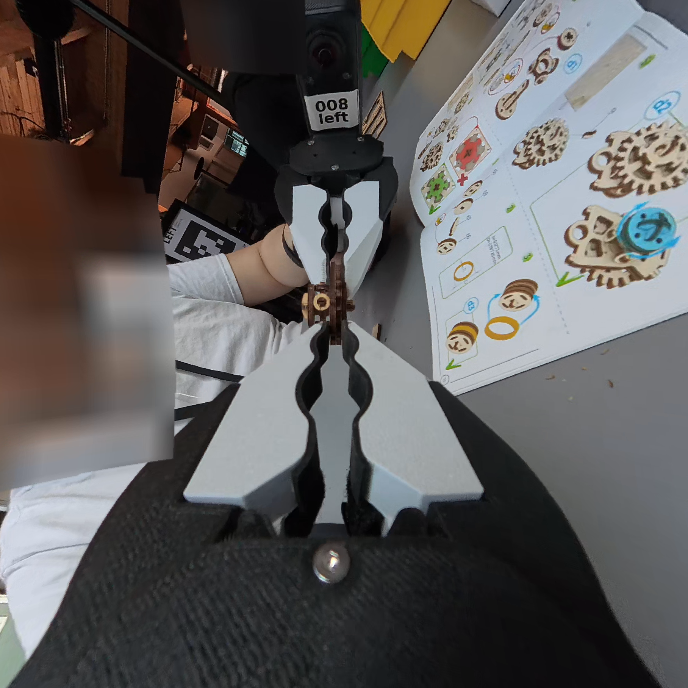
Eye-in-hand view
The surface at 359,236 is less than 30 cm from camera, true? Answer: Yes
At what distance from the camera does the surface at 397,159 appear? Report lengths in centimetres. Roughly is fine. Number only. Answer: 37
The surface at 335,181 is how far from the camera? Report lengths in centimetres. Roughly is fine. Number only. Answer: 23
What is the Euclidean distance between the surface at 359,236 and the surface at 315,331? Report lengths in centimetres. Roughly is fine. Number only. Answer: 10
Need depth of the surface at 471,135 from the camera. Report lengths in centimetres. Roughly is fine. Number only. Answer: 22
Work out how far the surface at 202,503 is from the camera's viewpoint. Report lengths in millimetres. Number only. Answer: 62
